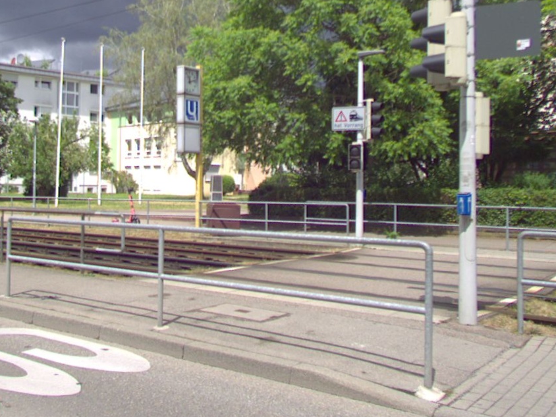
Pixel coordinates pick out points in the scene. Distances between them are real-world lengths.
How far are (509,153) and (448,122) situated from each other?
20.2ft

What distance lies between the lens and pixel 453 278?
10.3m

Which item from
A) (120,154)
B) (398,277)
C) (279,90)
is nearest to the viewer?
(398,277)

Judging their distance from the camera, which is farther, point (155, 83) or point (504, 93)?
point (155, 83)

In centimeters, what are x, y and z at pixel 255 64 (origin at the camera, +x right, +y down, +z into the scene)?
(-63, -386, 1808)

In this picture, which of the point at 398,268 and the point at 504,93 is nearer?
the point at 398,268

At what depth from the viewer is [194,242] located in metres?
16.1

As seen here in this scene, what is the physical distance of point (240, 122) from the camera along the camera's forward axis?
60.1ft

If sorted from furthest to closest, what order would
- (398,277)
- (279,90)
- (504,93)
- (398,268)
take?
(504,93) > (279,90) > (398,268) > (398,277)

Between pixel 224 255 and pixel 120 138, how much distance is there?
56.8 meters

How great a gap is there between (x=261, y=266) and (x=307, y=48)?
330 inches

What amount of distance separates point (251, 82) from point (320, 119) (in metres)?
2.11

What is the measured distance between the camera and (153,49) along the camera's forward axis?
38.2 meters

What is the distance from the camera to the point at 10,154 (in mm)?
38034

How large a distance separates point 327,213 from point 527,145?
6.21 m

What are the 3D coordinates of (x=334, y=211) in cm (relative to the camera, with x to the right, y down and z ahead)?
(162, 8, 2015)

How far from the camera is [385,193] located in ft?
63.2

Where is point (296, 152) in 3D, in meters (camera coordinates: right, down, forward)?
(0.47, -1.49, 18.27)

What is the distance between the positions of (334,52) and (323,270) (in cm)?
793

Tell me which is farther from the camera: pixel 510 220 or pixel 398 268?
pixel 510 220

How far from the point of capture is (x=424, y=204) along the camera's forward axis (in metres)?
18.7

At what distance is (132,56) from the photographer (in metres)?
42.0

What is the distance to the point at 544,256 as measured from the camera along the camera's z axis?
13511mm
